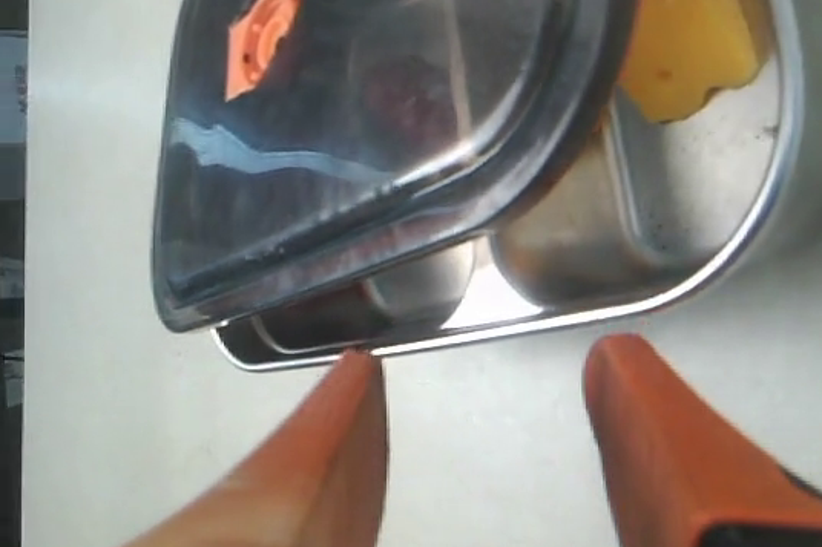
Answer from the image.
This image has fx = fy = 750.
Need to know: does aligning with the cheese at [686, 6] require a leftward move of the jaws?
No.
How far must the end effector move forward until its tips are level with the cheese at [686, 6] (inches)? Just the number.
3.2
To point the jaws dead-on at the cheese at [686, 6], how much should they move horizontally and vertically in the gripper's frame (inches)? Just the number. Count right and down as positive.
1.8, -2.1
